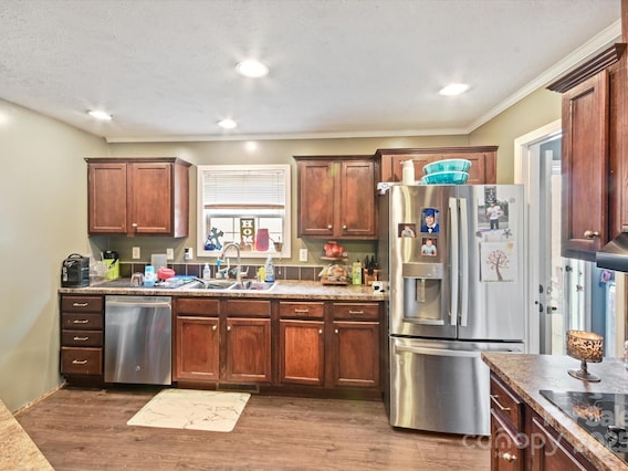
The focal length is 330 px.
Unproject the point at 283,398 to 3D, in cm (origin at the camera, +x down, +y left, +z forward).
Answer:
(146, 28, 299)

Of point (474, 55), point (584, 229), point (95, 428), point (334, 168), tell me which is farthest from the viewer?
point (334, 168)

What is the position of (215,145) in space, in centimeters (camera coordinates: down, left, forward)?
(-101, 112, 373)

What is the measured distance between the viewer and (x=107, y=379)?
3013mm

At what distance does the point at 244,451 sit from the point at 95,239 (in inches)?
108

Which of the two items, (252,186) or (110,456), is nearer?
(110,456)

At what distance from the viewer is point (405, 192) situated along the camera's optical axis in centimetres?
249

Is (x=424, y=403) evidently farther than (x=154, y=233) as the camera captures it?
No

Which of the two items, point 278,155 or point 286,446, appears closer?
point 286,446

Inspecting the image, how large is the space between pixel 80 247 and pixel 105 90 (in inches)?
68.6

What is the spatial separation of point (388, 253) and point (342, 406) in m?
1.39

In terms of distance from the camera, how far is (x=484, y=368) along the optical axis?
243 cm

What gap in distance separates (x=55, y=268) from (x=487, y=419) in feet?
12.6

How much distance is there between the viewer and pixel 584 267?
3.25 m

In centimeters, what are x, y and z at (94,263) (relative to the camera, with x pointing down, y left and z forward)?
(30, 232, 346)

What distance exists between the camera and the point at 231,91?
2.49 metres

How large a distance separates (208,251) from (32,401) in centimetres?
198

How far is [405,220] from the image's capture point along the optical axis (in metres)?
2.49

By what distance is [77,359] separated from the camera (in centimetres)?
303

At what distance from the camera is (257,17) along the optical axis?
1.63 metres

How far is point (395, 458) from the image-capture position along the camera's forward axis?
7.30ft

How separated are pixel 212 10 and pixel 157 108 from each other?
1.54 metres

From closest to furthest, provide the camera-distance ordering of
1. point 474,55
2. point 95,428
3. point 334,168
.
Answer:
point 474,55
point 95,428
point 334,168
